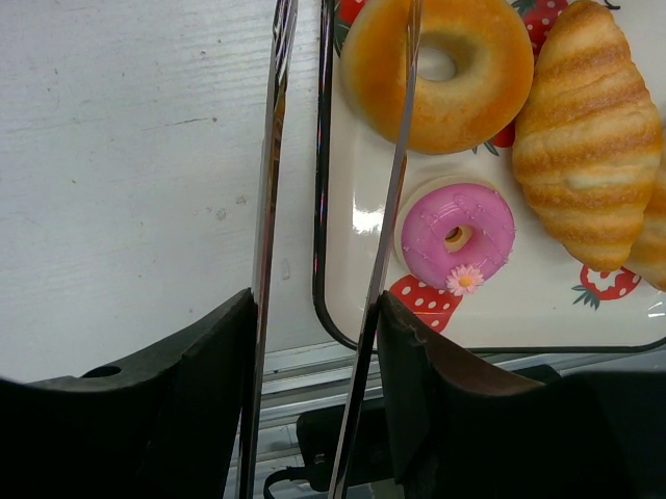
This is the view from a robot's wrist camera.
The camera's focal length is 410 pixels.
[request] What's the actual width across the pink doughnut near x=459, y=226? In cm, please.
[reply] 6.4 cm
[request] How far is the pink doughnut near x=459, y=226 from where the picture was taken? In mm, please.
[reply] 244 mm
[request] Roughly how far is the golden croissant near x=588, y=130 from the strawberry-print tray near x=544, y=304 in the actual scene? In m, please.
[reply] 0.129 m
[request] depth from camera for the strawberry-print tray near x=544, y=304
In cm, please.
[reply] 28.1 cm
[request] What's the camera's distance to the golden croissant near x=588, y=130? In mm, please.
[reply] 196 mm
